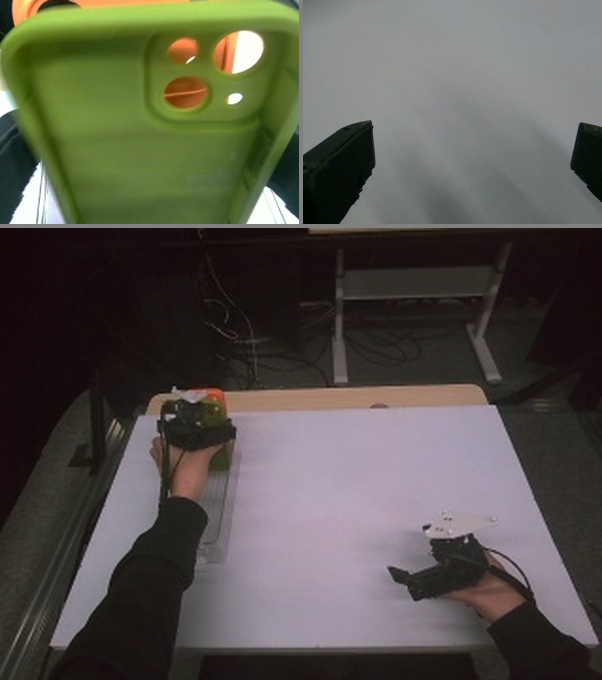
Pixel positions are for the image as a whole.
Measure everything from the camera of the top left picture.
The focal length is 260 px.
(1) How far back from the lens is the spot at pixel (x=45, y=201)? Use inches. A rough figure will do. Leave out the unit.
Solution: 7
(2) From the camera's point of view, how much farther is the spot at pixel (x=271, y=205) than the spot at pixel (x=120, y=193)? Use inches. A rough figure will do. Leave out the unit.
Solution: 4
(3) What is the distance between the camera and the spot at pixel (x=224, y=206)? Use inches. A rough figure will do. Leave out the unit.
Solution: 4
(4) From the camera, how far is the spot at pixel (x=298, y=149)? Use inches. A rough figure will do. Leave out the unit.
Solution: 3
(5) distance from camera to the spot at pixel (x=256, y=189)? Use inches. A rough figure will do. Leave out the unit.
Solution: 3
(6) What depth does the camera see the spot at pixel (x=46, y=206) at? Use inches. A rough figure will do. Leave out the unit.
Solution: 7
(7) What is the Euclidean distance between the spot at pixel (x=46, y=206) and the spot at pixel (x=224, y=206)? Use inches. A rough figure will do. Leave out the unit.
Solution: 5
